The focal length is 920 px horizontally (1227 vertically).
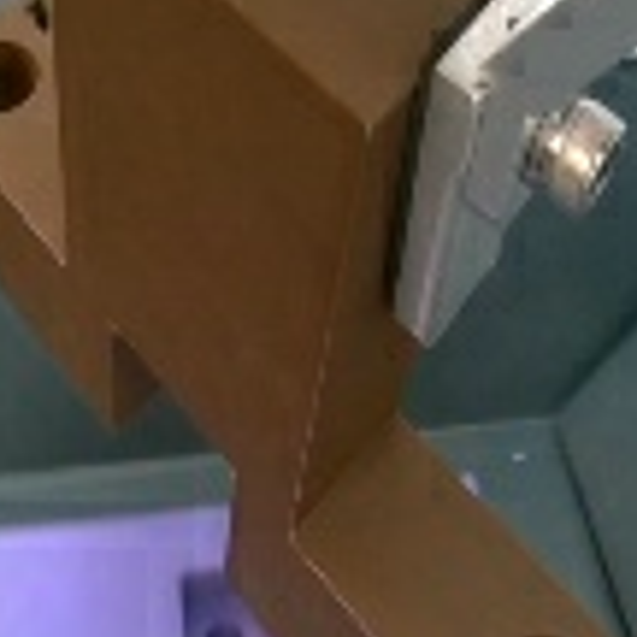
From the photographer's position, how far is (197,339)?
15.2cm

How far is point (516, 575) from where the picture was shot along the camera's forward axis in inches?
6.41

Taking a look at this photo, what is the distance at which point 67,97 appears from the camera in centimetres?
14.8

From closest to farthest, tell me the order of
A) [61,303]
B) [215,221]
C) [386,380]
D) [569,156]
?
[569,156]
[215,221]
[386,380]
[61,303]

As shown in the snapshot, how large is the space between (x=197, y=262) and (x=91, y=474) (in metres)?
0.339

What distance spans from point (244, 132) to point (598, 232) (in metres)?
0.373

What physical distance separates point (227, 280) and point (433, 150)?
38mm

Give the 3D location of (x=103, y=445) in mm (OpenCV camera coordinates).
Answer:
(-109, 48, 459)

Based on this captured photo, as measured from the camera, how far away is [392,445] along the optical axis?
0.559 ft

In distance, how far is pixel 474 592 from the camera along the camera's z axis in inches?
6.28

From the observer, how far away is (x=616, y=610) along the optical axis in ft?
1.488

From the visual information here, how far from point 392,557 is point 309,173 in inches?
2.52

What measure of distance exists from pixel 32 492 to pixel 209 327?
0.336 meters

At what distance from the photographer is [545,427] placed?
507 millimetres

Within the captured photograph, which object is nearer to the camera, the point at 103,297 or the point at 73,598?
the point at 103,297

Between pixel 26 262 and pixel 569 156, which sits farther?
pixel 26 262

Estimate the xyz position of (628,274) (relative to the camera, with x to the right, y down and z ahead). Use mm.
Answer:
(154, -17, 478)

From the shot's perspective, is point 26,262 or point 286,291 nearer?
point 286,291

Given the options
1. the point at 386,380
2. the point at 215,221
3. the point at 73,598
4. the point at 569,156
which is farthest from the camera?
the point at 73,598

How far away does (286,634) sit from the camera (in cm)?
17.3

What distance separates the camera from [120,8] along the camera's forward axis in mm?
128

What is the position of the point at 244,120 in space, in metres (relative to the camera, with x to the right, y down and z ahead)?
(-0.010, -0.019, 0.120)

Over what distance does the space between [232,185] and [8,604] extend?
27.6 centimetres
